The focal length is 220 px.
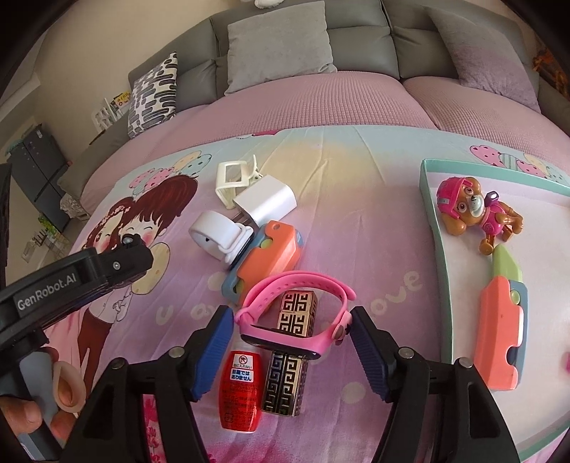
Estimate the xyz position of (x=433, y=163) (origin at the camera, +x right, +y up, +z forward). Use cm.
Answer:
(12.3, 7.5, 14.6)

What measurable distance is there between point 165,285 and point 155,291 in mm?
14

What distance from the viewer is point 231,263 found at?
0.153 meters

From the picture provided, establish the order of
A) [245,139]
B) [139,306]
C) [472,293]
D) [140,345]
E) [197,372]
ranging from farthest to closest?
[245,139], [139,306], [140,345], [472,293], [197,372]

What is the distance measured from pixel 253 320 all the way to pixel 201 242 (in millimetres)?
89

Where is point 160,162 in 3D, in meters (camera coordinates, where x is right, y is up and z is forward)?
(-0.281, 0.196, 0.390)

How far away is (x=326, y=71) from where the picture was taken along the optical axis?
52.2 centimetres

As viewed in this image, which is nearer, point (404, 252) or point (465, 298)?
point (465, 298)

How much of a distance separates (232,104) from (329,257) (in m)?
0.583

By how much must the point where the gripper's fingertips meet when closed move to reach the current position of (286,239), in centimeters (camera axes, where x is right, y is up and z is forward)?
(-0.3, 4.5, 2.7)

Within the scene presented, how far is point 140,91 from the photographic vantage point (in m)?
0.690

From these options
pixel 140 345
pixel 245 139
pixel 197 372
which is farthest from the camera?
pixel 245 139

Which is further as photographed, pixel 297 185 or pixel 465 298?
pixel 297 185

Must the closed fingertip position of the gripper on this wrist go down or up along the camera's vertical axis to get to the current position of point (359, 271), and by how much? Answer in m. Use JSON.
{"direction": "up", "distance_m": 0.023}

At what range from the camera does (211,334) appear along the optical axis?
8.9cm

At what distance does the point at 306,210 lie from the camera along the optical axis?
193 millimetres

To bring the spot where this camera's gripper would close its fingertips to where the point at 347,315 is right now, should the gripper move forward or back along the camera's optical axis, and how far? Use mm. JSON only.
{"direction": "back", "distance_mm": 21}

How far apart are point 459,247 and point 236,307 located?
0.176 metres

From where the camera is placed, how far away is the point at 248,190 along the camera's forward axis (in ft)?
0.629

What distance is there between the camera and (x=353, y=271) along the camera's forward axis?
15.0 centimetres

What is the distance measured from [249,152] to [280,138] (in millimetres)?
50

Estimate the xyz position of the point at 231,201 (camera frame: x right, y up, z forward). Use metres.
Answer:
(-0.060, 0.052, 0.216)

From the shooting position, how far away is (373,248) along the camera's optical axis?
0.505 ft

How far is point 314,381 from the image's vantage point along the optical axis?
0.115 meters

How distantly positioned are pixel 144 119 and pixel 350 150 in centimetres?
108.3

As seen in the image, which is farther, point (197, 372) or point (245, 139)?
point (245, 139)

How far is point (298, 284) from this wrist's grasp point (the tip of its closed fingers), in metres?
0.018
